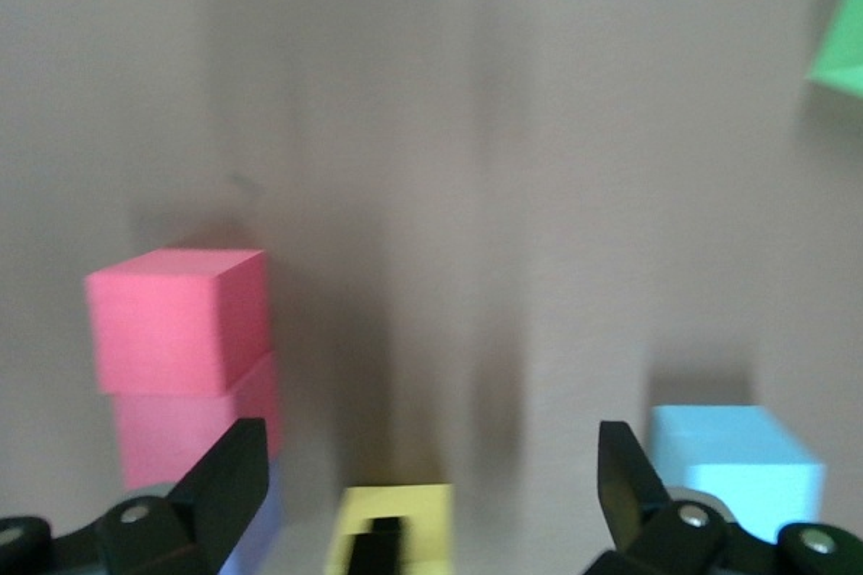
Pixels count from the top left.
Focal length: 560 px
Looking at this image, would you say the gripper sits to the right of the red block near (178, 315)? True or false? True
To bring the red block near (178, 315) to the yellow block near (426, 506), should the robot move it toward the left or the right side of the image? Right
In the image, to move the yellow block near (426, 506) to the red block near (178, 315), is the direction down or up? Up
